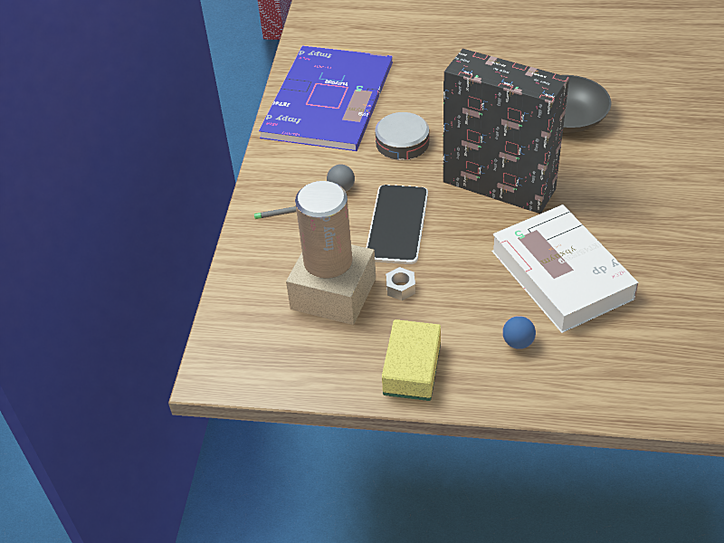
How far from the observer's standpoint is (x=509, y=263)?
1.414 m

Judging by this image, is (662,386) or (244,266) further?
(244,266)

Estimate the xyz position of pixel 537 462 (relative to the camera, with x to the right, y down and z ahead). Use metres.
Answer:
(0.379, 0.412, 2.191)

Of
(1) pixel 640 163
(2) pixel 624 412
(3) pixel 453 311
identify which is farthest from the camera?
(1) pixel 640 163

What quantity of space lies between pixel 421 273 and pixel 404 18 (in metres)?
0.635

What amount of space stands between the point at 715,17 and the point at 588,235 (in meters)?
0.648

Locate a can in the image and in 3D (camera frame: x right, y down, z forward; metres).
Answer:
(324, 229), at (-0.047, -0.053, 1.276)

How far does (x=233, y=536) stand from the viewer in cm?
210.9

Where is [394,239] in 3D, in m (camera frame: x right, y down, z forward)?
(0.046, -0.046, 1.463)

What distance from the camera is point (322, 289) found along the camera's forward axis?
1336 mm

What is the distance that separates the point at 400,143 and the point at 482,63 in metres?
0.213

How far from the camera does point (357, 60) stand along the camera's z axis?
1750mm

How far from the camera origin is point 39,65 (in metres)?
1.357

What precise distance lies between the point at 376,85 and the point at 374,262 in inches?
16.77

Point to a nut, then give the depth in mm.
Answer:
(400, 278), 1411 mm

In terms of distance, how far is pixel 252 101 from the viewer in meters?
3.100

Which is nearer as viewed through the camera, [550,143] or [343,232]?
[343,232]

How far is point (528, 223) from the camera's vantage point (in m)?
1.432

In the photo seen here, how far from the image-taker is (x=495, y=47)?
5.842 feet
